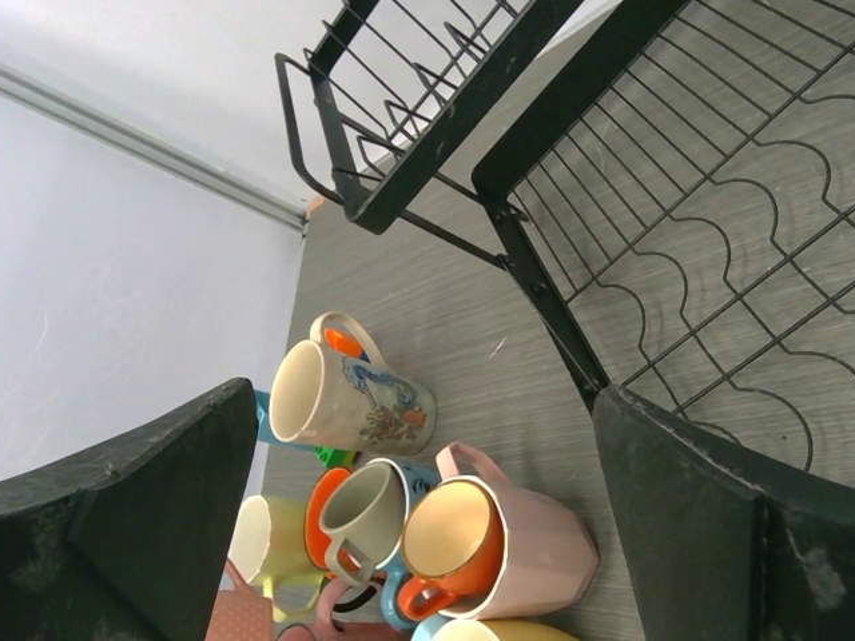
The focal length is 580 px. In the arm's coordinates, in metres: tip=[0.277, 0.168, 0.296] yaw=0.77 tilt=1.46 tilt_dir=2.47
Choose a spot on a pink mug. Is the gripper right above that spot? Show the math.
Pink mug: pixel (549, 561)
Spot straight below the gripper: (799, 529)
Gap right in the picture ≈ -0.126 m
Gap up in the picture ≈ -0.006 m
Picture right, in the arm's axes = (cos(yaw), sin(yaw)) = (cos(0.77), sin(0.77)) = (0.718, 0.696)
Picture up, in the arm's axes = (-sin(yaw), cos(yaw)) = (-0.696, 0.718)
Move = gap right · picture right + gap up · picture up = -0.126 · (0.718, 0.696) + (-0.006) · (-0.696, 0.718) = (-0.086, -0.092) m
Target = tip + move = (0.277, 0.168) + (-0.086, -0.092) = (0.191, 0.076) m
Length of the move = √((-0.086)² + (-0.092)²) = 0.126 m
Lined up (within 0.02 m)? 0.126 ≥ 0.02, so no
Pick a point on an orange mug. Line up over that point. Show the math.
Orange mug: pixel (452, 533)
Spot straight below the gripper: (799, 529)
Gap right in the picture ≈ -0.156 m
Gap up in the picture ≈ 0.008 m
Picture right, in the arm's axes = (cos(yaw), sin(yaw)) = (cos(0.77), sin(0.77)) = (0.718, 0.696)
Picture up, in the arm's axes = (-sin(yaw), cos(yaw)) = (-0.696, 0.718)
Move = gap right · picture right + gap up · picture up = -0.156 · (0.718, 0.696) + 0.008 · (-0.696, 0.718) = (-0.118, -0.103) m
Target = tip + move = (0.277, 0.168) + (-0.118, -0.103) = (0.159, 0.065) m
Length of the move = √((-0.118)² + (-0.103)²) = 0.157 m
Lined up already (within 0.02 m)? 0.157 ≥ 0.02, so no
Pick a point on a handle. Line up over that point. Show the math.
Handle: pixel (326, 317)
Spot straight below the gripper: (799, 529)
Gap right in the picture ≈ -0.323 m
Gap up in the picture ≈ 0.233 m
Picture right, in the arm's axes = (cos(yaw), sin(yaw)) = (cos(0.77), sin(0.77)) = (0.718, 0.696)
Picture up, in the arm's axes = (-sin(yaw), cos(yaw)) = (-0.696, 0.718)
Move = gap right · picture right + gap up · picture up = -0.323 · (0.718, 0.696) + 0.233 · (-0.696, 0.718) = (-0.394, -0.058) m
Target = tip + move = (0.277, 0.168) + (-0.394, -0.058) = (-0.117, 0.110) m
Length of the move = √((-0.394)² + (-0.058)²) = 0.398 m
Lined up already (within 0.02 m)? 0.398 ≥ 0.02, so no
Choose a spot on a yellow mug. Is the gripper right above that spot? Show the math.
Yellow mug: pixel (270, 560)
Spot straight below the gripper: (799, 529)
Gap right in the picture ≈ -0.408 m
Gap up in the picture ≈ 0.021 m (as if seen from straight overhead; perspective puts the point's pixel below the landing spot)
Picture right, in the arm's axes = (cos(yaw), sin(yaw)) = (cos(0.77), sin(0.77)) = (0.718, 0.696)
Picture up, in the arm's axes = (-sin(yaw), cos(yaw)) = (-0.696, 0.718)
Move = gap right · picture right + gap up · picture up = -0.408 · (0.718, 0.696) + 0.021 · (-0.696, 0.718) = (-0.308, -0.269) m
Target = tip + move = (0.277, 0.168) + (-0.308, -0.269) = (-0.031, -0.101) m
Length of the move = √((-0.308)² + (-0.269)²) = 0.409 m
Lined up (within 0.02 m)? 0.409 ≥ 0.02, so no
